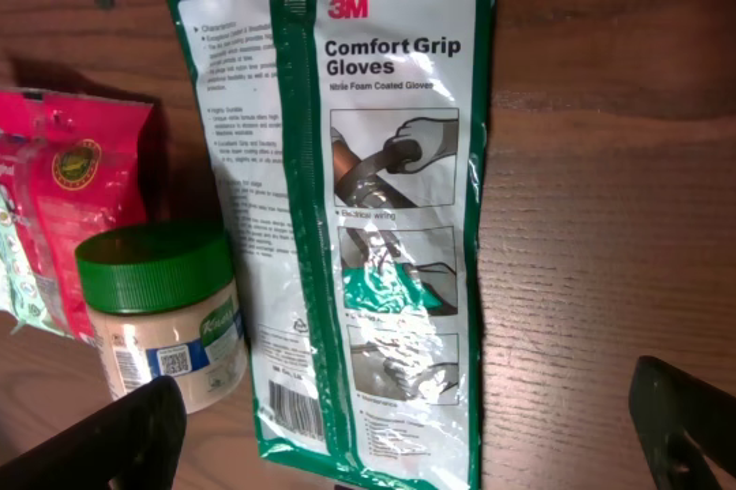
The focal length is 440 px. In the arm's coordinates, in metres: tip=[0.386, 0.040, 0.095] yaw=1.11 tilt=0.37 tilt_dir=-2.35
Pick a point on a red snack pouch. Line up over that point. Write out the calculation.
Red snack pouch: at (64, 164)
Going straight down, the gripper lands at: (481, 252)
Gap right in the image ≈ -0.210 m
Gap up in the image ≈ 0.031 m
Image right, in the arm's axes = (cos(yaw), sin(yaw)) = (cos(1.11), sin(1.11)) = (0.445, 0.896)
Image up, in the arm's axes = (-sin(yaw), cos(yaw)) = (-0.896, 0.445)
Move = gap right · image right + gap up · image up = -0.210 · (0.445, 0.896) + 0.031 · (-0.896, 0.445) = (-0.121, -0.174) m
New position = tip + move = (0.386, 0.040) + (-0.121, -0.174) = (0.265, -0.134) m
Distance to move = √((-0.121)² + (-0.174)²) = 0.212 m
Lined up already (within 0.02 m)? 0.212 ≥ 0.02, so no
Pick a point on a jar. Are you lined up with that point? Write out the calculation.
Jar: at (156, 267)
Going straight down, the gripper lands at: (481, 252)
Gap right in the image ≈ -0.127 m
Gap up in the image ≈ -0.005 m
Image right, in the arm's axes = (cos(yaw), sin(yaw)) = (cos(1.11), sin(1.11)) = (0.445, 0.896)
Image up, in the arm's axes = (-sin(yaw), cos(yaw)) = (-0.896, 0.445)
Move = gap right · image right + gap up · image up = -0.127 · (0.445, 0.896) + (-0.005) · (-0.896, 0.445) = (-0.052, -0.116) m
New position = tip + move = (0.386, 0.040) + (-0.052, -0.116) = (0.334, -0.076) m
Distance to move = √((-0.052)² + (-0.116)²) = 0.127 m
Lined up (within 0.02 m)? 0.127 ≥ 0.02, so no
